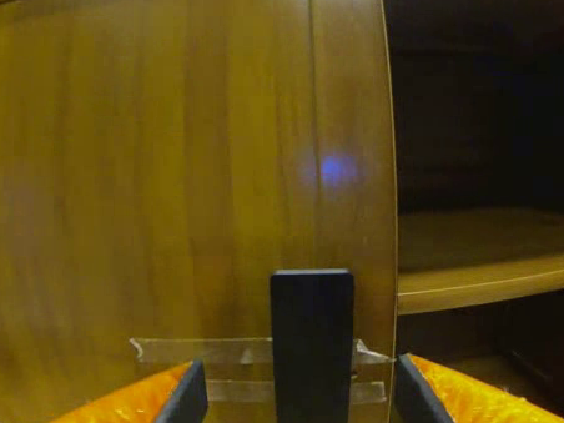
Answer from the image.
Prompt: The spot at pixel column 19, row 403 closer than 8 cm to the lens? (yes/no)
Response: No

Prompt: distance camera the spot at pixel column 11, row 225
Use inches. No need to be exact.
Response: 6

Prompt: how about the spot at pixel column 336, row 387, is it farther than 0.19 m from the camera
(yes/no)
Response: No

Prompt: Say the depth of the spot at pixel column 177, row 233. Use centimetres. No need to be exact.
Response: 16

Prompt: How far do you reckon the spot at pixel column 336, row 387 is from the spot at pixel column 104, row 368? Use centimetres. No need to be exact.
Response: 11

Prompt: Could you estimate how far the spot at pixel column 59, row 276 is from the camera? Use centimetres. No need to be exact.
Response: 16

